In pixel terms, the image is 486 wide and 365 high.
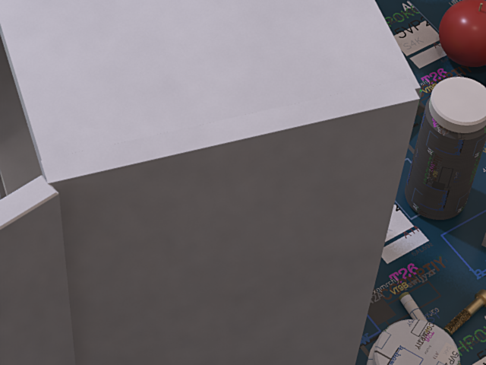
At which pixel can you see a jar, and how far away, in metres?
[447,148], 1.235 metres

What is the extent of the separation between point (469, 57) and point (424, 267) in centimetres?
25.0

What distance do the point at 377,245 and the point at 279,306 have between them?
71mm

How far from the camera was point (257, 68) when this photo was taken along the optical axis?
69.2 centimetres

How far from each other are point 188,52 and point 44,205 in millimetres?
117

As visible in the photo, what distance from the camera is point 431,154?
1253 millimetres

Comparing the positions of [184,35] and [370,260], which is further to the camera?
[370,260]

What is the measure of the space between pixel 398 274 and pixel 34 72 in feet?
2.21

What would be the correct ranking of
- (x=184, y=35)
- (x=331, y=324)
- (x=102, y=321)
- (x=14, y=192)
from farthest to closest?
(x=331, y=324) → (x=102, y=321) → (x=184, y=35) → (x=14, y=192)

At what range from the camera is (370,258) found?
799mm

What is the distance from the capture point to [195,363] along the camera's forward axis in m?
0.83

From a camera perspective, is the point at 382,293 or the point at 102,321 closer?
the point at 102,321

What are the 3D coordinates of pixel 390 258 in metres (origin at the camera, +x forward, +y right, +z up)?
(1.300, 0.142, -0.073)

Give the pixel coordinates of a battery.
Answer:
(411, 306)

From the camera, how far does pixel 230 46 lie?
0.70m

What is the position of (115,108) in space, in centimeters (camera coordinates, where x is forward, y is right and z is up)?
(67.1, -6.3, 3.7)

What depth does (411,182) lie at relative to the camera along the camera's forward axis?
1.31 metres

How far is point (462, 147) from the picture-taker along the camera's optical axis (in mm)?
1231

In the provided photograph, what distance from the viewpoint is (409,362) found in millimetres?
1099
